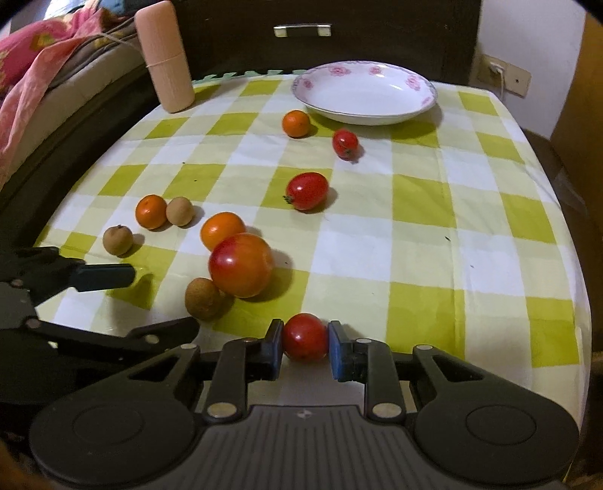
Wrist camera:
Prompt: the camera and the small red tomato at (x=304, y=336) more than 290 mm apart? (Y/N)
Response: N.

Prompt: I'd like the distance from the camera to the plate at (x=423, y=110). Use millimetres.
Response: ~250 mm.

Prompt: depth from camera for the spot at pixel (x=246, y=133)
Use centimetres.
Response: ~30.6 cm.

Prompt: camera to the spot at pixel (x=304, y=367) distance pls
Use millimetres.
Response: ~162 mm.

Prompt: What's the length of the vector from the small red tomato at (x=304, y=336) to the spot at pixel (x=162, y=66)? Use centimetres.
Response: ~41.0 cm.

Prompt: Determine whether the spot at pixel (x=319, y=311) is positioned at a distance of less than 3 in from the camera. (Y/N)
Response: N.

